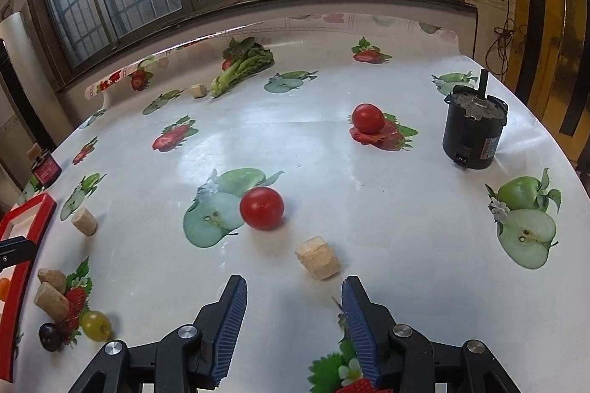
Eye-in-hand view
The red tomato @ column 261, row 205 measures 1.3 inches across.
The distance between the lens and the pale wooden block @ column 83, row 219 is 8.4 inches.
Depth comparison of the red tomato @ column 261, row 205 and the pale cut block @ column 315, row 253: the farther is the red tomato.
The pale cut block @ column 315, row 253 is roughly 0.7 inches across.
